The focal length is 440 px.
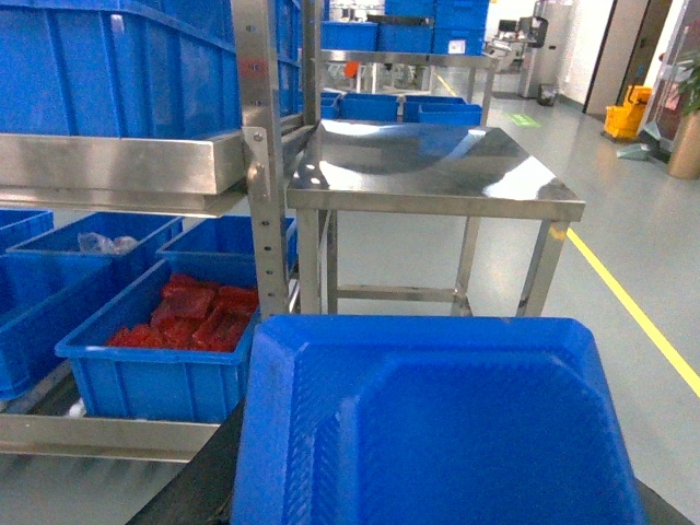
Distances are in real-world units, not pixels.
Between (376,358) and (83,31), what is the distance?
631 mm

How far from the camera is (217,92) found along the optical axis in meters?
0.82

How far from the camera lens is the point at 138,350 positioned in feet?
2.69

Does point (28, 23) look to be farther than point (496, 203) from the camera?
No

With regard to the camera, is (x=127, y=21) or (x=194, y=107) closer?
(x=127, y=21)

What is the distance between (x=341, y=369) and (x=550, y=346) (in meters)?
0.04

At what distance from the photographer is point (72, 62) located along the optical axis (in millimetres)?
536

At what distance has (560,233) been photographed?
84.0cm

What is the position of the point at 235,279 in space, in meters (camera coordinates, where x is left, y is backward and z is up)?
(0.350, -1.246, -0.015)

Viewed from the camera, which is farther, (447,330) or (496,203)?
(496,203)

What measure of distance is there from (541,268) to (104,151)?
78.2 centimetres

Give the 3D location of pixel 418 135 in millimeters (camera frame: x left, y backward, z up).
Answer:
(-163, -1233, 389)

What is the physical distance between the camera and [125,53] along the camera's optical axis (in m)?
0.54

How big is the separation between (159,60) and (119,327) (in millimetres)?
646

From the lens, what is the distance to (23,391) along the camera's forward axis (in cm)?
93.2

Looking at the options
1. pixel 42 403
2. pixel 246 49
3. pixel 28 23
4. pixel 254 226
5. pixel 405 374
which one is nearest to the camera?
pixel 405 374

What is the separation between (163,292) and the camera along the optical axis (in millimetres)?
1200

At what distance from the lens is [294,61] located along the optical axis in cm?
122.8

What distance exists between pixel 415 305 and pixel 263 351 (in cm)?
182.6

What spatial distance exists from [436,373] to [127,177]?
618mm

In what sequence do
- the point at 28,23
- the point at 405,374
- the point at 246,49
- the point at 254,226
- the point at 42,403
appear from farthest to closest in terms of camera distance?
the point at 42,403, the point at 254,226, the point at 246,49, the point at 28,23, the point at 405,374

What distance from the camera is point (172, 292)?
1.19 meters

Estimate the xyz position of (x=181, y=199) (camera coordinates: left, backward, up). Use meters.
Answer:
(0.244, -0.602, 0.102)
